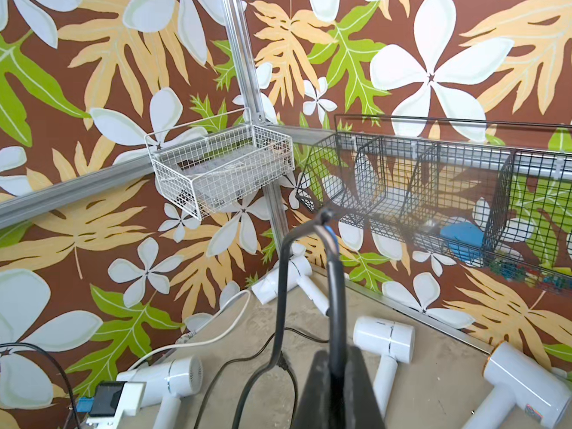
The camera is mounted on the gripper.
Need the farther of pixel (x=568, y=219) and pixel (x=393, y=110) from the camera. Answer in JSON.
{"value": "pixel (x=393, y=110)"}
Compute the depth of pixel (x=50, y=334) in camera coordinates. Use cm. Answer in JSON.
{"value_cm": 62.6}
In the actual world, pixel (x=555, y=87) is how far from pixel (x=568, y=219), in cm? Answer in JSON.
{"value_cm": 18.8}
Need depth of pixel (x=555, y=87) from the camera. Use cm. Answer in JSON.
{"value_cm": 32.5}
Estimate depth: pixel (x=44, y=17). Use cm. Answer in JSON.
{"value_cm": 50.6}
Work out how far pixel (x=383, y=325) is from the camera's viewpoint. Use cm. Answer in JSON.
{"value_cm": 57.9}
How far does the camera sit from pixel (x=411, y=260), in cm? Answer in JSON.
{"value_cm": 64.1}
